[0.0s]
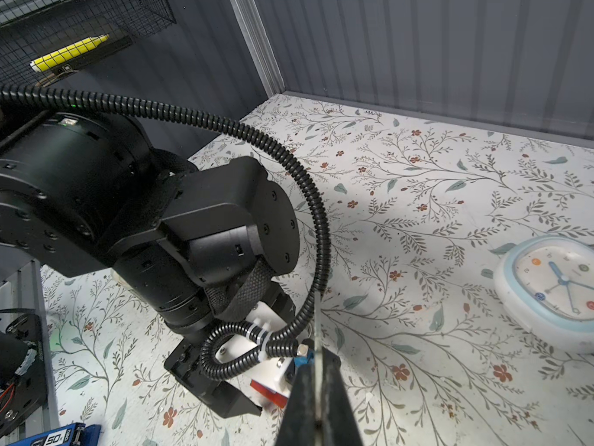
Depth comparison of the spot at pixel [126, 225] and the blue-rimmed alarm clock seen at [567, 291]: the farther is the blue-rimmed alarm clock seen at [567, 291].
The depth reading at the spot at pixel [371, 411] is 279 mm.
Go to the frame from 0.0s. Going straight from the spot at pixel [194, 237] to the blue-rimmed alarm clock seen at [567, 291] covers 323 mm.
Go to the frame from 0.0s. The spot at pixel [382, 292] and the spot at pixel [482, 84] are 388 mm apart.
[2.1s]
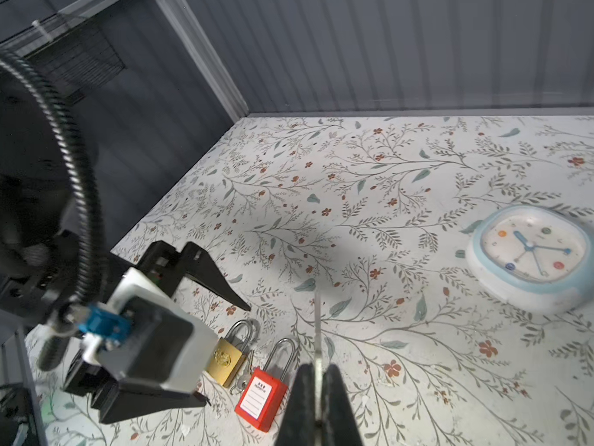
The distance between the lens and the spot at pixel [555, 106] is 409 mm.
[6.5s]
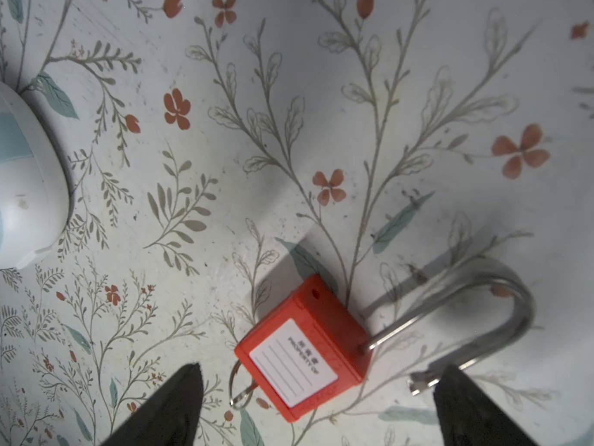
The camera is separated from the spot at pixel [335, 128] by 106 mm.
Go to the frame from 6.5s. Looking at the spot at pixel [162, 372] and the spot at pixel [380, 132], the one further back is the spot at pixel [162, 372].
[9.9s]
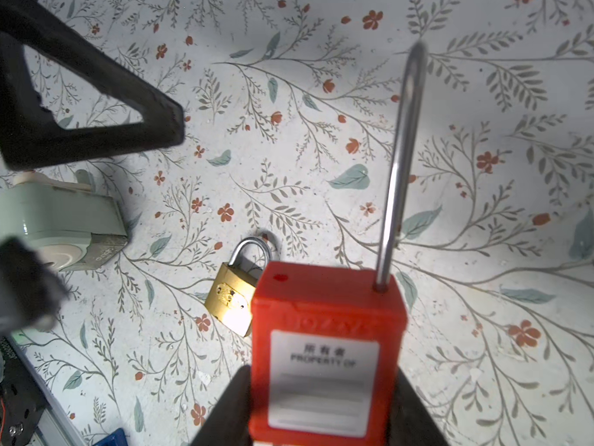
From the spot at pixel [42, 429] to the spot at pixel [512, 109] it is 546 mm.
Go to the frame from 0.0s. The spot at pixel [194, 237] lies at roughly 174 mm from the camera.
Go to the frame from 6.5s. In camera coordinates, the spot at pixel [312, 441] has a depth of 153 mm.
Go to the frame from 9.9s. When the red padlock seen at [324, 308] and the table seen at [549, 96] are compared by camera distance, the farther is the table.
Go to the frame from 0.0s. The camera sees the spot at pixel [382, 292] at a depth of 350 mm.
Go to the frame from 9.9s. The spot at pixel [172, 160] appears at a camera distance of 312 mm.
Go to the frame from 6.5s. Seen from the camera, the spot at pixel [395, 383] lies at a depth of 122 mm.
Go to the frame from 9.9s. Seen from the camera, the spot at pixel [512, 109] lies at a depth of 185 mm.
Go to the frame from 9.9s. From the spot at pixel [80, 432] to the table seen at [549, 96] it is 509 mm.
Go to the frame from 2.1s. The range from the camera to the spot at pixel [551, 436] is 209 mm.
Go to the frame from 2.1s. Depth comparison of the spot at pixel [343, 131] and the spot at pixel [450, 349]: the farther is the spot at pixel [343, 131].
